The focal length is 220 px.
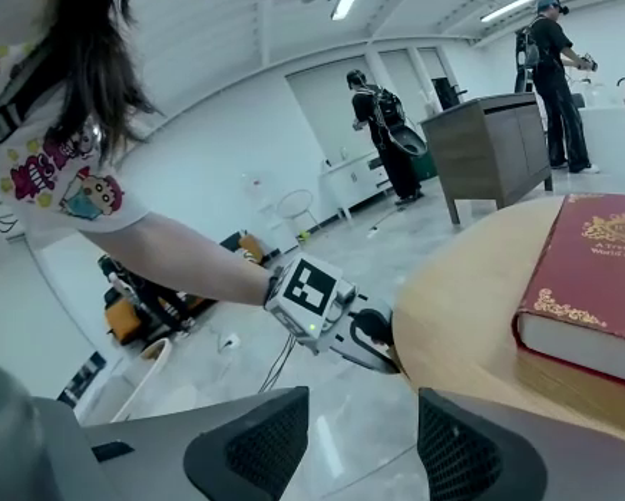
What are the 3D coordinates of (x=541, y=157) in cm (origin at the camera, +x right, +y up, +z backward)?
(149.3, 73.5, -94.1)

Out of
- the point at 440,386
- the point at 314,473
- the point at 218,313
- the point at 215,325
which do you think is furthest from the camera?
the point at 218,313

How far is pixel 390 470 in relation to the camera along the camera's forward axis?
36.4 cm

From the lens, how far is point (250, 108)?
129.35 inches

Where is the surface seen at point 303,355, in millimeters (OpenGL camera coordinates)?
(-62, -517, -1010)

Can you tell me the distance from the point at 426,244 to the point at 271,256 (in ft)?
9.111

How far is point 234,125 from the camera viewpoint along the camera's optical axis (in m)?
3.297

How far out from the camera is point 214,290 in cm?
27.0

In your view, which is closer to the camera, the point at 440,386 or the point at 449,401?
the point at 449,401

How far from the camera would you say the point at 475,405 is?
0.168 feet

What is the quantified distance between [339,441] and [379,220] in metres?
2.247

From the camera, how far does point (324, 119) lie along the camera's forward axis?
11.507ft

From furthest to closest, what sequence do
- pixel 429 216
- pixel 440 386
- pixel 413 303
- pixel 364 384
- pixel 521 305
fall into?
1. pixel 429 216
2. pixel 364 384
3. pixel 413 303
4. pixel 440 386
5. pixel 521 305

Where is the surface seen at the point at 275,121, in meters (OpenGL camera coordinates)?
(-0.641, 2.062, -3.368)

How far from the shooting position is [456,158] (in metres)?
1.086

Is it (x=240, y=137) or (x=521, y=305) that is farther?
(x=240, y=137)

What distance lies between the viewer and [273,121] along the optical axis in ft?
11.030

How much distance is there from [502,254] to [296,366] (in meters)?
0.984

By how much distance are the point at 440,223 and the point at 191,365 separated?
2393 millimetres

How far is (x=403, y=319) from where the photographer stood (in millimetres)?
244

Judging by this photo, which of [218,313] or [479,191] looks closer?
[479,191]

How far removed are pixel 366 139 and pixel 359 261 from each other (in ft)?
9.559

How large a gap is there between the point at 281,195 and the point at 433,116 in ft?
8.952
